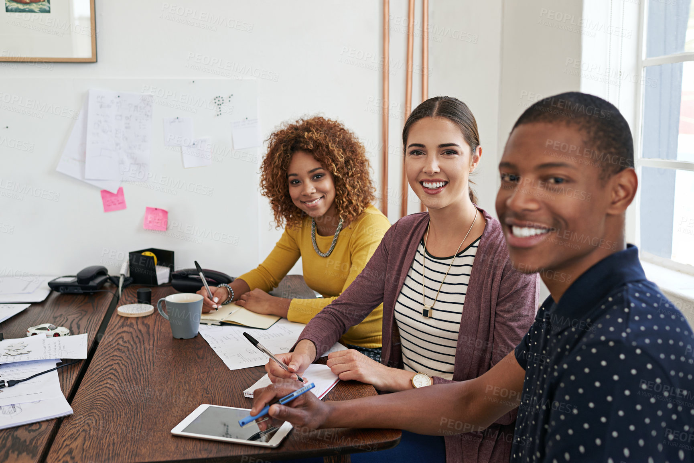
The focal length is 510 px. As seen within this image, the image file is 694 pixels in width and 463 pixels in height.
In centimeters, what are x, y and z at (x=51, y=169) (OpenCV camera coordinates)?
(-127, -27, 220)

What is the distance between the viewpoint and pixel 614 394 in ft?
1.87

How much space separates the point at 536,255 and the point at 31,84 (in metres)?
2.24

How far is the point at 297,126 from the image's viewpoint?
6.30 feet

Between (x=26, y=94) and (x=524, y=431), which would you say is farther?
(x=26, y=94)

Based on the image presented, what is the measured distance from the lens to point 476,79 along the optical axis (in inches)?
96.0

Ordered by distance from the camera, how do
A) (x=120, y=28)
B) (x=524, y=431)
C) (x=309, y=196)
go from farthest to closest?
1. (x=120, y=28)
2. (x=309, y=196)
3. (x=524, y=431)

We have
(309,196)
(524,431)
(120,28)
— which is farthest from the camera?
(120,28)

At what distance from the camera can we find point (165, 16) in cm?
221

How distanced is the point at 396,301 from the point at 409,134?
0.47m

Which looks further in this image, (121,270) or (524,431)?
(121,270)

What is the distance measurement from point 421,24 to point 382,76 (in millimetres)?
311

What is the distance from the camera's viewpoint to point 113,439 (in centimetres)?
90

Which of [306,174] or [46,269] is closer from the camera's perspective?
[306,174]

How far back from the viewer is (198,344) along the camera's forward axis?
4.54ft

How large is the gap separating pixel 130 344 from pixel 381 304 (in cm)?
77

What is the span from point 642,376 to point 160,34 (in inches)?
88.3

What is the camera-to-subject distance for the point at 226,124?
7.50 ft

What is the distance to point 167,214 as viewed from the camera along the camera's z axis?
7.55 feet

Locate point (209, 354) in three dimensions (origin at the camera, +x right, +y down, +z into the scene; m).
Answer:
(-0.35, 0.31, 1.31)

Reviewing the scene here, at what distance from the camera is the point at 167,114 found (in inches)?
88.4

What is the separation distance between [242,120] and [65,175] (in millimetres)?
796

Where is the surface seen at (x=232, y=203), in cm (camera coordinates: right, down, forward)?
(-53, -13, 234)
